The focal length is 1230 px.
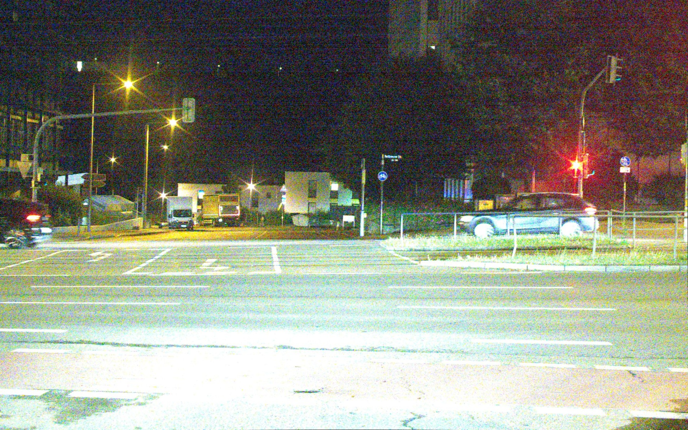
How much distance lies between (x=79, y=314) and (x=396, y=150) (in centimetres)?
4358

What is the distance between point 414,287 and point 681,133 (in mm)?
39938

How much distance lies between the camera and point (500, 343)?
13.4 meters

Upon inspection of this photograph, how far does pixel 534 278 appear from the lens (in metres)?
22.1

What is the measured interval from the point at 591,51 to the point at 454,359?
41171 mm

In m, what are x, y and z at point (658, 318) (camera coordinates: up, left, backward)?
(-1.40, -4.13, -16.03)

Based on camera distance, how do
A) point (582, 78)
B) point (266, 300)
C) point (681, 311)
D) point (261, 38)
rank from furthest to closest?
point (582, 78), point (261, 38), point (266, 300), point (681, 311)

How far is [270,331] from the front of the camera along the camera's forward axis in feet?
46.4

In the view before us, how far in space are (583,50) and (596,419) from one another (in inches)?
1739

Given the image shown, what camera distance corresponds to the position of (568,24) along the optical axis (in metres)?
52.1

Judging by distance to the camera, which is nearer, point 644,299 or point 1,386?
point 1,386

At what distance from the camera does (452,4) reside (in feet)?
249

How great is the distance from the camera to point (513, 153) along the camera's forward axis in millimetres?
52388

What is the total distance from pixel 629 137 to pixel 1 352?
42714 mm

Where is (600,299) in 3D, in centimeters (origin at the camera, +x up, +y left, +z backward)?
(-133, -393, -1862)

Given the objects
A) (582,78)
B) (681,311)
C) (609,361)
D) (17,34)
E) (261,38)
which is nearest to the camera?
(609,361)

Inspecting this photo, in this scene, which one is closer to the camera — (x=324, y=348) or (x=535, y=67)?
(x=324, y=348)

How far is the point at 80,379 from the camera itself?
33.6 ft

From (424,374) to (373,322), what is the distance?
177 inches

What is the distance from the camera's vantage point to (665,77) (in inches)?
2081

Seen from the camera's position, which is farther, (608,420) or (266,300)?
(266,300)

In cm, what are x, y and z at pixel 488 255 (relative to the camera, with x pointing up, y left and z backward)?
(-109, -358, -2992)

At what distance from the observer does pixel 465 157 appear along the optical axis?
5860cm
